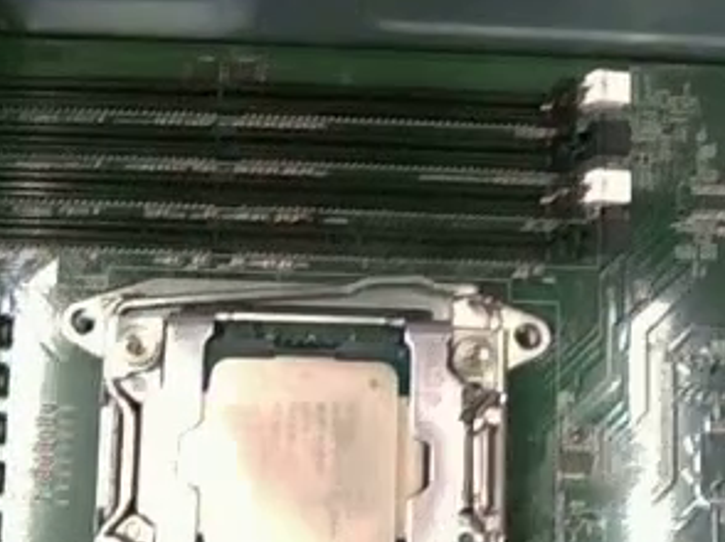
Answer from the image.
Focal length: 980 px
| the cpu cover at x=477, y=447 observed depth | 20.0 centimetres |
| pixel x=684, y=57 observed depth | 22.4 centimetres |
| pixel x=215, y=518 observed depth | 19.2 centimetres |
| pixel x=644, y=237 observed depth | 21.6 centimetres |
